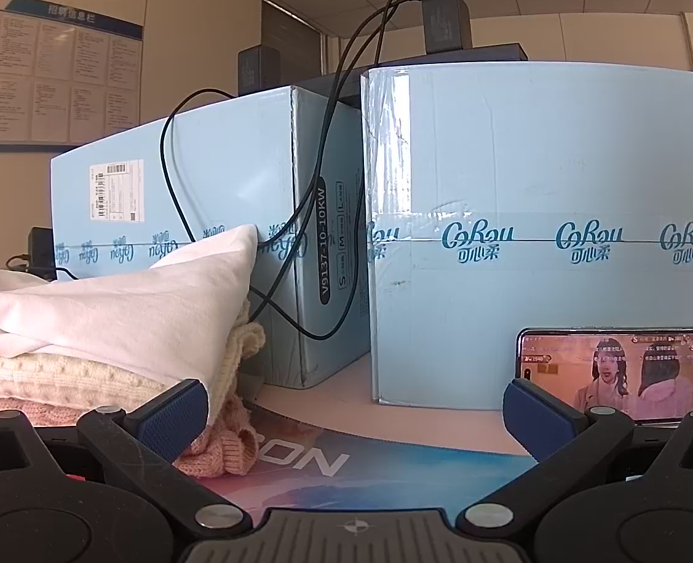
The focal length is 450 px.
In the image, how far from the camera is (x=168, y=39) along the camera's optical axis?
2.31m

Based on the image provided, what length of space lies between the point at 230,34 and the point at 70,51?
132.3cm

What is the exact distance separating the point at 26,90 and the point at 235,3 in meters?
1.78

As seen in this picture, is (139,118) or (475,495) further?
(139,118)

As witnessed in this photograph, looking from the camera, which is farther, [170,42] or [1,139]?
[170,42]

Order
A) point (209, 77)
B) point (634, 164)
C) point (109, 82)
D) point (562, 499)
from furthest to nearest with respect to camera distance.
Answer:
point (209, 77) → point (109, 82) → point (634, 164) → point (562, 499)

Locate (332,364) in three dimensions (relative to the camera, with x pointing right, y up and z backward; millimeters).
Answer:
(-14, -81, -443)

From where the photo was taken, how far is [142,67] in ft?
7.17

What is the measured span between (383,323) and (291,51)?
3.76 meters

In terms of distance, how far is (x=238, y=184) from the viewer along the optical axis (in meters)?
0.41

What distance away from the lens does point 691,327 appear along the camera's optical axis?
0.921ft

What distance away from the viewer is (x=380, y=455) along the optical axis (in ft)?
0.95

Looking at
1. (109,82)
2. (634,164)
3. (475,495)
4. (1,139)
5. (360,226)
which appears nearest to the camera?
(475,495)

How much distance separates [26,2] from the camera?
4.763 ft

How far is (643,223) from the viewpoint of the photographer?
28.9cm

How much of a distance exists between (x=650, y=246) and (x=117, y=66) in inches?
99.20

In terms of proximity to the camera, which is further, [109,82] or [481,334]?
[109,82]

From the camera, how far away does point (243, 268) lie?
1.106ft

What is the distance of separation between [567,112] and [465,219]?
11.4cm

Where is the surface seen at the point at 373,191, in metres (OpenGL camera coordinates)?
(0.021, 0.069, -0.346)

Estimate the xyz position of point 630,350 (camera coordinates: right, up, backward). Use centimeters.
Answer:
(21.1, -5.2, -29.3)

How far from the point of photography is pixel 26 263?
651 millimetres

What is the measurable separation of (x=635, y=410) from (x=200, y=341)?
0.31 metres
